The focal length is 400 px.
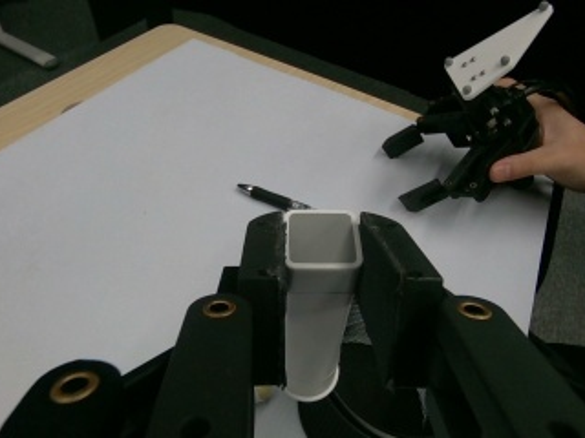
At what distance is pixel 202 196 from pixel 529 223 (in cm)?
31.9

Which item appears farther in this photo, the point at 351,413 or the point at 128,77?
the point at 128,77

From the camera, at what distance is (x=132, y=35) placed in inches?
66.57

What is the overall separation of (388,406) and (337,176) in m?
0.226

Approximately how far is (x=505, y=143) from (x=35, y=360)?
0.396m

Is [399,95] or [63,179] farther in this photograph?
[399,95]

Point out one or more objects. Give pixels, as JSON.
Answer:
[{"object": "white tube", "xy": [320, 302]}]

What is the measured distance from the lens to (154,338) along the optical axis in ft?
0.932

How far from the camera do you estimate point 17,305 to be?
29.1 cm

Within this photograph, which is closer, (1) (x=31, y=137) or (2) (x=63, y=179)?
(2) (x=63, y=179)

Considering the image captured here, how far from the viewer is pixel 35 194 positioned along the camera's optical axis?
1.185 feet

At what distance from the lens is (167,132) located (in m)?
0.432

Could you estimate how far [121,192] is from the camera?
37.1 centimetres

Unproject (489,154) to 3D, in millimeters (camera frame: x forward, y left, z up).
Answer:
(341, -168, 56)

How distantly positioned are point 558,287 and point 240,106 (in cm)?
112.8

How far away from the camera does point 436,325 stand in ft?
0.242

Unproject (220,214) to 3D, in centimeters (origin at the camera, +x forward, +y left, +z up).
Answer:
(36.5, 6.6, 0.4)

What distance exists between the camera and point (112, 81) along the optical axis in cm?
52.2
